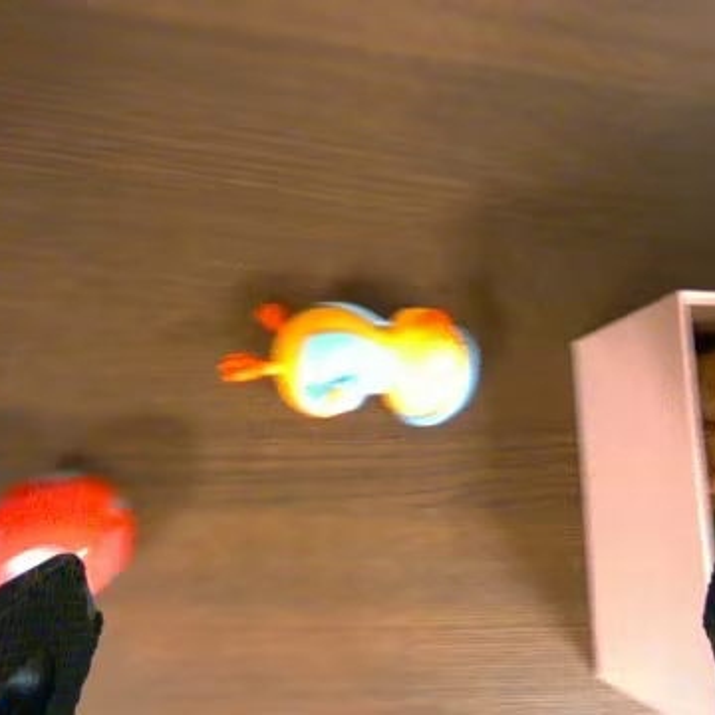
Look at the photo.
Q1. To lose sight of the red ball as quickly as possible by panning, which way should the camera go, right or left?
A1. right

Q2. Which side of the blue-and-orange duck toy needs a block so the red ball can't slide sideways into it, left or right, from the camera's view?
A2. left

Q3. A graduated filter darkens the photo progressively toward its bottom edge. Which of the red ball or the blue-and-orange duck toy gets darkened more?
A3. the red ball

